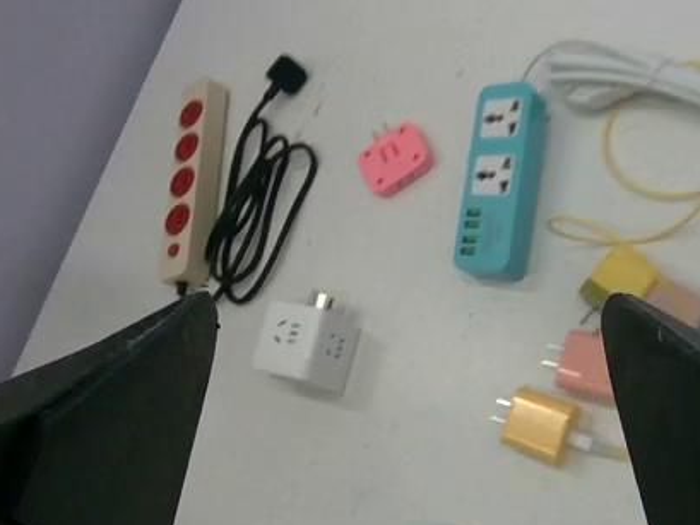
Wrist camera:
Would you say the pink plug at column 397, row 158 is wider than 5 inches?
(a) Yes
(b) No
b
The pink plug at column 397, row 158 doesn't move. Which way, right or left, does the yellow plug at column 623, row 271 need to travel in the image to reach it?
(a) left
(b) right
a
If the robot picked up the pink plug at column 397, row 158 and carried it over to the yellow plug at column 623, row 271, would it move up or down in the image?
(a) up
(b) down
b
